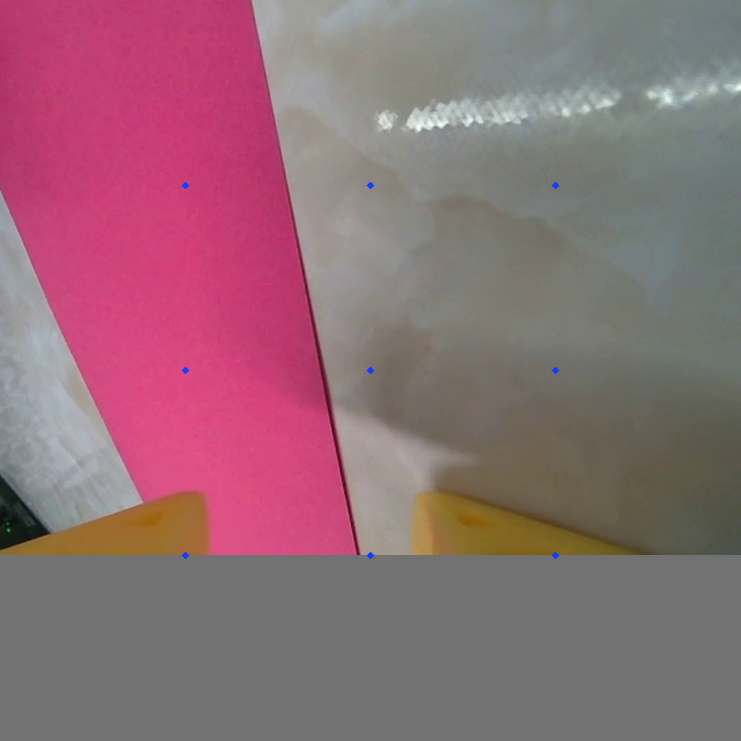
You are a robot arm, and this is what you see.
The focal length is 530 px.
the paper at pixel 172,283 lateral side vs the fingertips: left
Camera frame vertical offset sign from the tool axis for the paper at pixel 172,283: up
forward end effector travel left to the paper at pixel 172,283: 50 mm
